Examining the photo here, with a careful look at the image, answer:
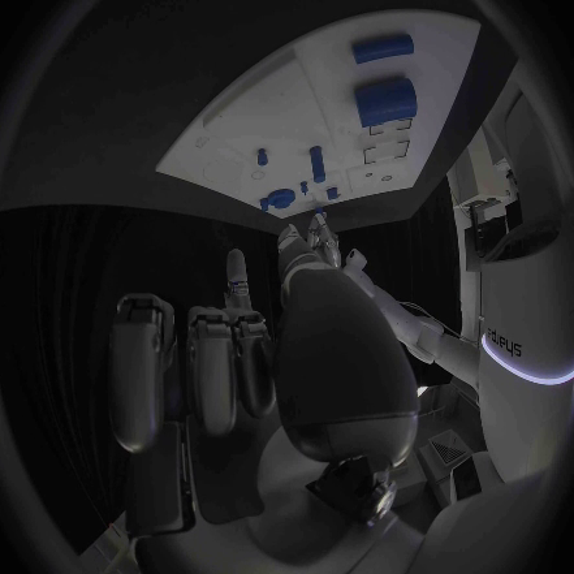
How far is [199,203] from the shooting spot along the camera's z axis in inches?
13.31

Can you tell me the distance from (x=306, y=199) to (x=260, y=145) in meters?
0.239

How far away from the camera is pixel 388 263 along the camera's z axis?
1.280 metres

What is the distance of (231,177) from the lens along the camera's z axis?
270 mm

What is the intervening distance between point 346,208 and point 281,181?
11.38 inches

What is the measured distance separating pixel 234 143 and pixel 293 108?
7.8cm

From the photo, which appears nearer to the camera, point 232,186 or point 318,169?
point 318,169

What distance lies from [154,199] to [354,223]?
0.691m

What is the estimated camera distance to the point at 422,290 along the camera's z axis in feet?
3.885

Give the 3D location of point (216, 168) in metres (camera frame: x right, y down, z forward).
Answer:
(-0.107, -0.149, 0.235)

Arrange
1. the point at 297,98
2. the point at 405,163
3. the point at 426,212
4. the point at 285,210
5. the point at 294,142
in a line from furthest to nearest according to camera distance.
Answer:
the point at 426,212 > the point at 285,210 > the point at 405,163 > the point at 294,142 > the point at 297,98

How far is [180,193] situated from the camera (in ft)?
0.914

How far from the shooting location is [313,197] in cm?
40.5

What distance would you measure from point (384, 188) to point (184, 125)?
0.412m

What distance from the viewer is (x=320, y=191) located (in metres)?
0.370

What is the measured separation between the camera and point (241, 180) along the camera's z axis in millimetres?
284

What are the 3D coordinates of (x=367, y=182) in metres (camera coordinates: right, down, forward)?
(0.175, -0.179, 0.331)

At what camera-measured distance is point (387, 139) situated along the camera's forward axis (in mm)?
184

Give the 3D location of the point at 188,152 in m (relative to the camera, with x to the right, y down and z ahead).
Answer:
(-0.129, -0.145, 0.184)

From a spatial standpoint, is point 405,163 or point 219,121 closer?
point 219,121

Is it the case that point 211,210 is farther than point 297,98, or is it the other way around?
point 211,210

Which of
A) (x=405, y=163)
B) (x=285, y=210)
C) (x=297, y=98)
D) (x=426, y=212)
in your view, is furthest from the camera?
(x=426, y=212)

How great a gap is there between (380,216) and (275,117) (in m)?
0.609
